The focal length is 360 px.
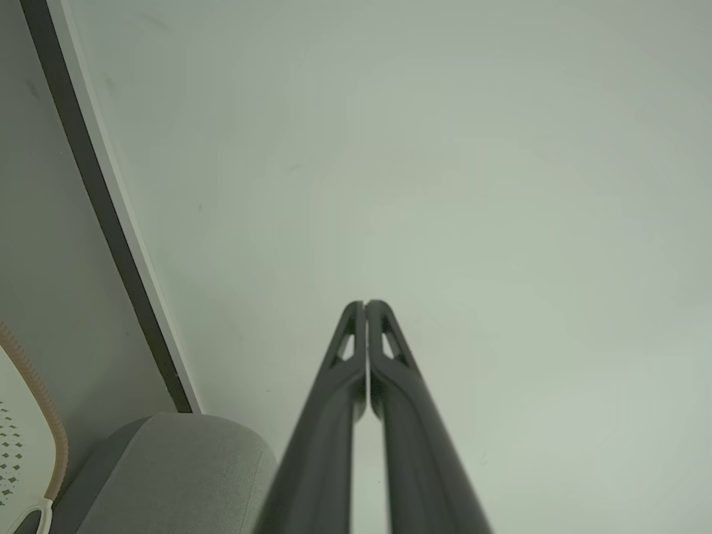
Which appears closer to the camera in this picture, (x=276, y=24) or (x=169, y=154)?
(x=276, y=24)

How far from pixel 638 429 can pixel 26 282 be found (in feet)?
4.487

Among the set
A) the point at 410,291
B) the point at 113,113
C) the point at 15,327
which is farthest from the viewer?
the point at 410,291

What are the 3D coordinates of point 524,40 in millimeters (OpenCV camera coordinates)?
(241, -324, 517)

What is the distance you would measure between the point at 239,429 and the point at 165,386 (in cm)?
33.8

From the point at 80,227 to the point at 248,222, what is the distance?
0.289 meters

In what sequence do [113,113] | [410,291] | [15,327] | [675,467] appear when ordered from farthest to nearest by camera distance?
[675,467], [410,291], [113,113], [15,327]

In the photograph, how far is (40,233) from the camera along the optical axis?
0.549 meters

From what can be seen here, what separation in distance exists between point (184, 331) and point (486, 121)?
2.426ft

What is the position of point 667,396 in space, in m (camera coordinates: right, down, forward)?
(0.770, 0.320, 0.849)

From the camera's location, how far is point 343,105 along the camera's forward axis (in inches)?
22.35

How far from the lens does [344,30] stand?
20.44 inches

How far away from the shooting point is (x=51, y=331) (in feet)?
1.860

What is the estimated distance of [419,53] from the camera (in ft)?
1.739

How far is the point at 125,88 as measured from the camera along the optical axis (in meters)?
0.563

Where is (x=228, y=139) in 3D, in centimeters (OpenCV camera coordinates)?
(-20.7, -20.9, 59.8)

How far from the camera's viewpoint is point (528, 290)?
726mm

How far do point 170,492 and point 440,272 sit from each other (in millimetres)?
591

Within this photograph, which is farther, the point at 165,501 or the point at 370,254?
the point at 370,254

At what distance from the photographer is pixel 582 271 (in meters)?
0.697

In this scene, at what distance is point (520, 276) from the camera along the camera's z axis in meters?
0.711

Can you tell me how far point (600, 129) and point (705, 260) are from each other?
0.365 meters

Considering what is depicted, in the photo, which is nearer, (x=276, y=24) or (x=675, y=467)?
(x=276, y=24)
